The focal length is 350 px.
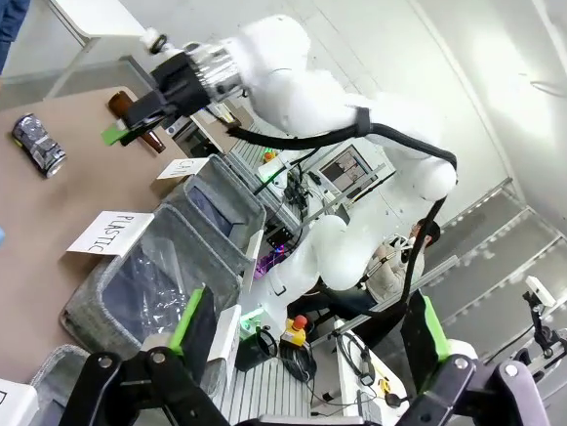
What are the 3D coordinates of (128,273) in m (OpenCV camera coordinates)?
(-0.261, 0.101, 0.552)

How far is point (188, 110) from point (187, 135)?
1767mm

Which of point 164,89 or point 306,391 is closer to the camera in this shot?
point 164,89

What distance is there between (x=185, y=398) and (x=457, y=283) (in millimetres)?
3503

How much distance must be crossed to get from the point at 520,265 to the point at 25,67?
417.9 cm

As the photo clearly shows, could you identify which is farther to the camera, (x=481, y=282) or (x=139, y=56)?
(x=139, y=56)

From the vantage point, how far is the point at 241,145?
213.6 cm

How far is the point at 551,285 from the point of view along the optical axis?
2327 mm

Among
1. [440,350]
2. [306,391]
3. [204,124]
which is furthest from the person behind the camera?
[204,124]

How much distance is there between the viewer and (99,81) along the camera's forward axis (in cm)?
254.0

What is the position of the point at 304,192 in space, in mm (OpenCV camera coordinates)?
(149, -139, 2452)

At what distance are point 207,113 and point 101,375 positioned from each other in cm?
196.9

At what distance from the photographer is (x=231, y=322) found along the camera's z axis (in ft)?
1.854

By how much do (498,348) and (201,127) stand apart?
272.1cm

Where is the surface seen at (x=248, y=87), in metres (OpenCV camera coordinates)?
(-0.053, -0.191, 0.515)

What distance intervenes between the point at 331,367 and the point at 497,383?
125.1 centimetres

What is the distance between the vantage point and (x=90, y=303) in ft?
1.219

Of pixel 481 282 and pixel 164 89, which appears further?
pixel 481 282

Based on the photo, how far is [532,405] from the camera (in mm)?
70

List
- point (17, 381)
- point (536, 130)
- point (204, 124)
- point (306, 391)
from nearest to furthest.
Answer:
point (17, 381)
point (306, 391)
point (204, 124)
point (536, 130)

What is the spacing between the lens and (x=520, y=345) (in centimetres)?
221.6

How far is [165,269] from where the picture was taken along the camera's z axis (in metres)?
0.638

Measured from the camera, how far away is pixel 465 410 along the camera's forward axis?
0.088m
